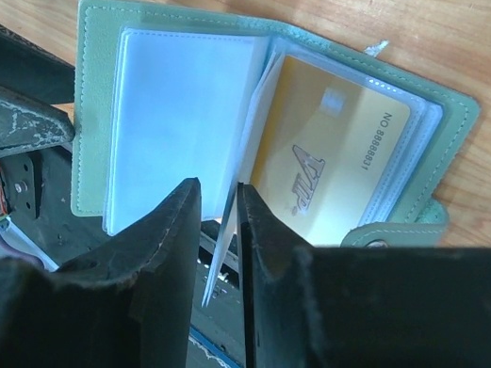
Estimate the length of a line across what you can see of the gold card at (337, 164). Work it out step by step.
Real span ~ 5.4 cm
Opposite edges: (263, 134), (378, 181)
Span in the image = sqrt((378 - 263)**2 + (181 - 134)**2) = 124 px
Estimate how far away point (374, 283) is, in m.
0.03
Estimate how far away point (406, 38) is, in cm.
14.4
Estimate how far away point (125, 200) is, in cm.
17.2
